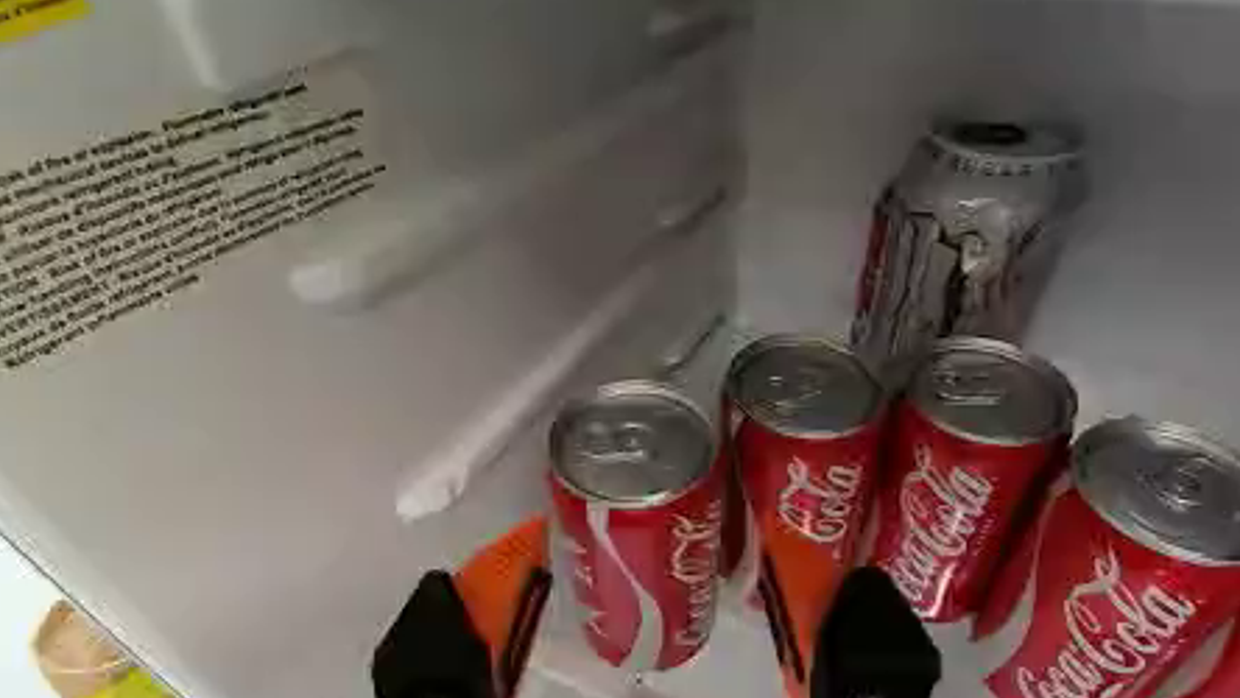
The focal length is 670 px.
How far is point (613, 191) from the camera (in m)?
0.273
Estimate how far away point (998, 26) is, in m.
0.290
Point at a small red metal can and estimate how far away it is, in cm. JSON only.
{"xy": [635, 448], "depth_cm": 20.6}
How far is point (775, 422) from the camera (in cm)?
21.3
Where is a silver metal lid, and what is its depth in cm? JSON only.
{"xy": [1168, 484], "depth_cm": 18.3}
